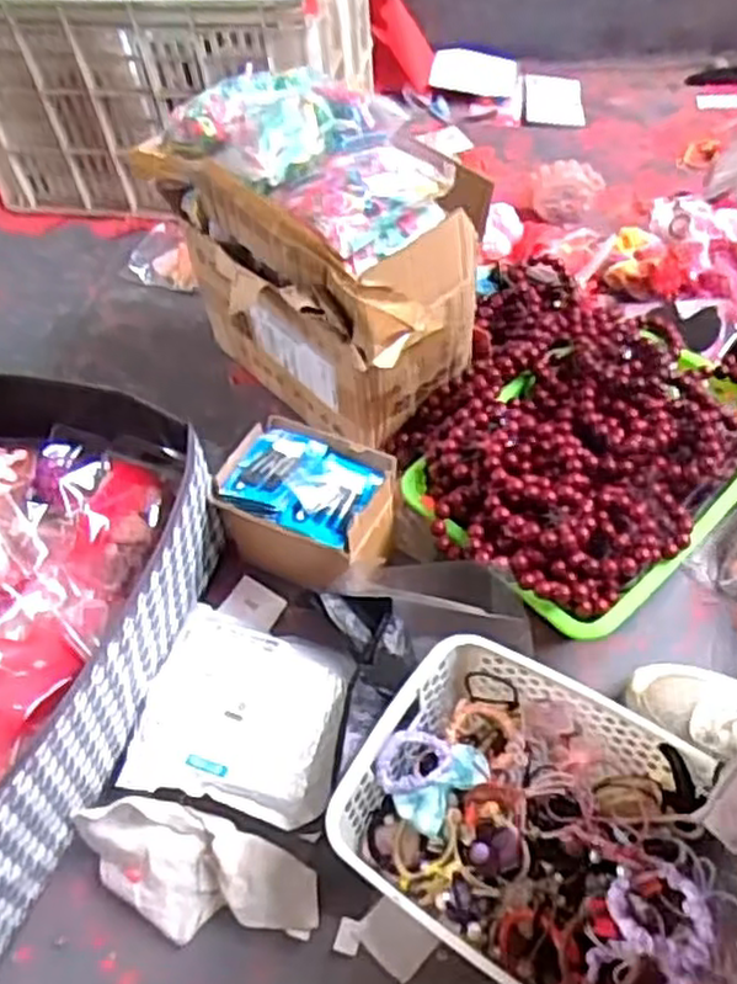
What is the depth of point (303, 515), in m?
0.728
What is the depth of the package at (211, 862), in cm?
64.2
